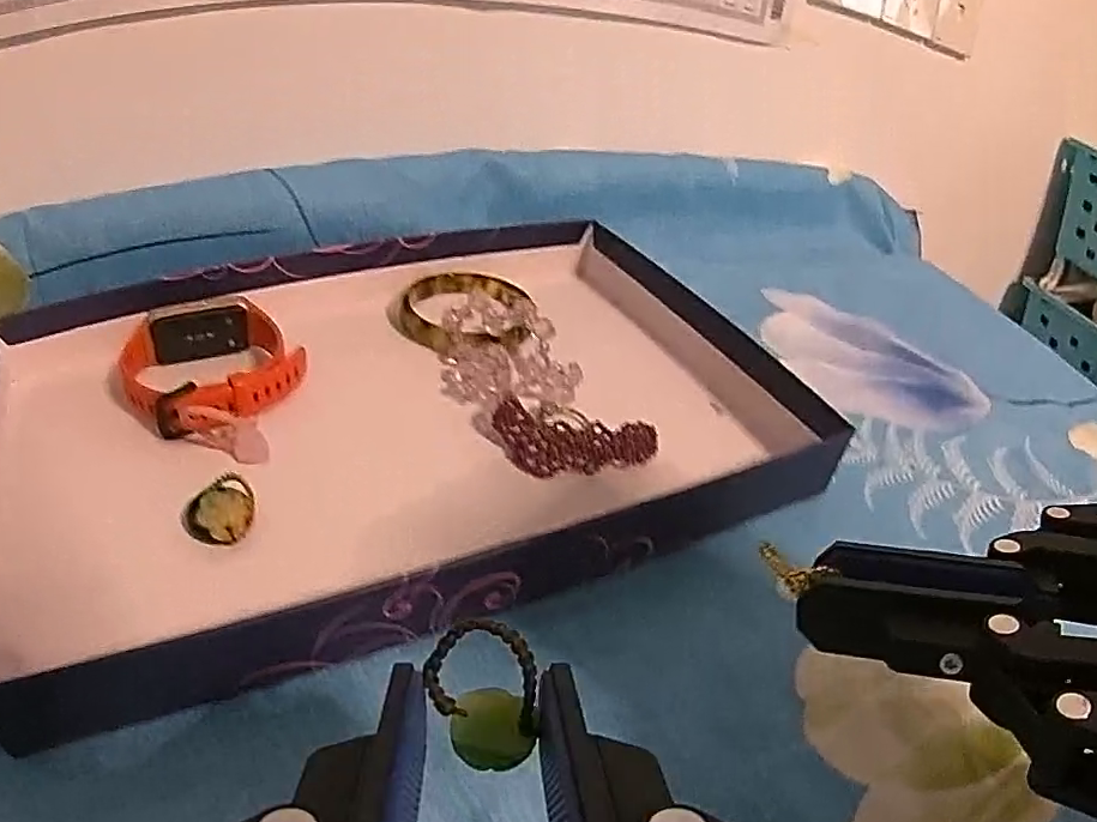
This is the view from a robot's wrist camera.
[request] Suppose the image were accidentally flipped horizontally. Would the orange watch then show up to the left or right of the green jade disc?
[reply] right
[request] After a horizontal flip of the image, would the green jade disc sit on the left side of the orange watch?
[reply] yes
